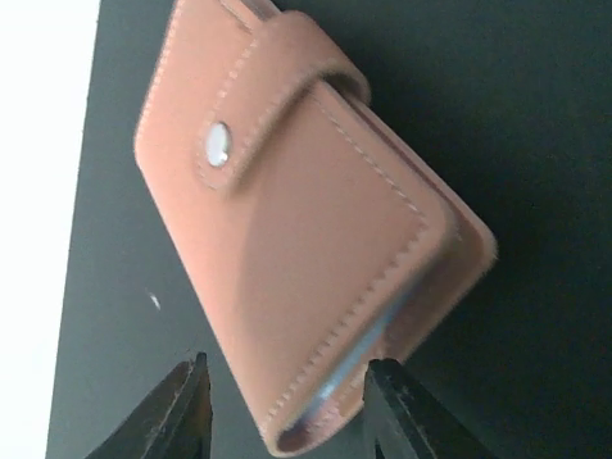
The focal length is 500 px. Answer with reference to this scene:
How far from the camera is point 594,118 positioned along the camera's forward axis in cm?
7.7

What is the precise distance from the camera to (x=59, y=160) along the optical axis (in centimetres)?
31.9

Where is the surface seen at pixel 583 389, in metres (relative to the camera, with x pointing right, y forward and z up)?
(0.043, 0.081, -0.025)

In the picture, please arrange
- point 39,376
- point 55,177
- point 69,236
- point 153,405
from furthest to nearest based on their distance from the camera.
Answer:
point 39,376 → point 69,236 → point 55,177 → point 153,405

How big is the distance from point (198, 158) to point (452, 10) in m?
0.065

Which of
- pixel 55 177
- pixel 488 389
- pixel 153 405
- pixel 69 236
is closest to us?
pixel 153 405

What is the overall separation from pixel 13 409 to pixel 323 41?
48.0 centimetres

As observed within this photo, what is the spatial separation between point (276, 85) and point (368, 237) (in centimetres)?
3.6

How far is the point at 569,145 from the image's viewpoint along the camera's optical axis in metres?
0.080

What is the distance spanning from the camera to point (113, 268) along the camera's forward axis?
10.67 inches

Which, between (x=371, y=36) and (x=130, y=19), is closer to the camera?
(x=371, y=36)

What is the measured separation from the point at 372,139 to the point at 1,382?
0.451 meters

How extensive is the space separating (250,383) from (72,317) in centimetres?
29.2

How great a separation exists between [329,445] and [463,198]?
75mm

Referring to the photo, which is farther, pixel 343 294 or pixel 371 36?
pixel 371 36

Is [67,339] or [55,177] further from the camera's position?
[67,339]

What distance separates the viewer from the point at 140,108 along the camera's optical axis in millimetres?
227

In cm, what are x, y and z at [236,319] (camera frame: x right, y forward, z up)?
(-1.6, 11.8, -2.1)

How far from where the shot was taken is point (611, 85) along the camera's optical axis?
0.075 metres

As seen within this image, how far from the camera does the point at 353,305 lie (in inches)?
3.44

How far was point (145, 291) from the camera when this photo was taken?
0.233 metres

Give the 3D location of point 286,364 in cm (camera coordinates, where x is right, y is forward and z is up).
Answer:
(-0.4, 10.4, -2.8)

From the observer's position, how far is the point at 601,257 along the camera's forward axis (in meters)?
0.077
